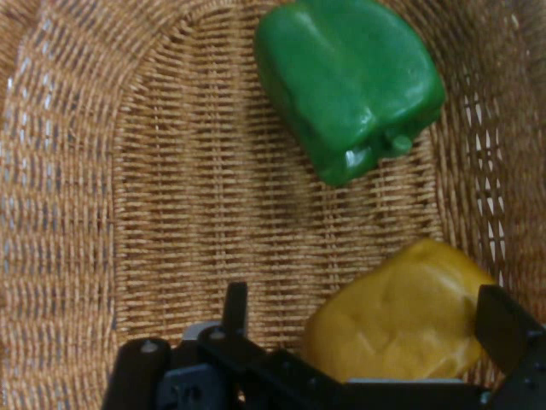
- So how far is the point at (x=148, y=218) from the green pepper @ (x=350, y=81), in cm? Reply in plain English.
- About 13.0 centimetres.
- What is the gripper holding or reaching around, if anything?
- Its black fingers are on either side of a lumpy yellow object, but it's not clear whether they are gripping it.
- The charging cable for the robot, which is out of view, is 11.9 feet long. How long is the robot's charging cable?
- The charging cable is 11.9 feet long.
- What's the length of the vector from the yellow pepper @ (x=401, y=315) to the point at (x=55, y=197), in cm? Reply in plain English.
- roughly 17.4 centimetres
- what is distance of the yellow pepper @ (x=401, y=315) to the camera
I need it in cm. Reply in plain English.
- Somewhere near 19.0 centimetres.
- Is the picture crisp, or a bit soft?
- A bit soft and blurry.
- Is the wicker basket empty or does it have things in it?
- The basket has a couple of things in it.
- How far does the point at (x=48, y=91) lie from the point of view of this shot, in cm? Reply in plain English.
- The point at (x=48, y=91) sits about 25.9 centimetres away.
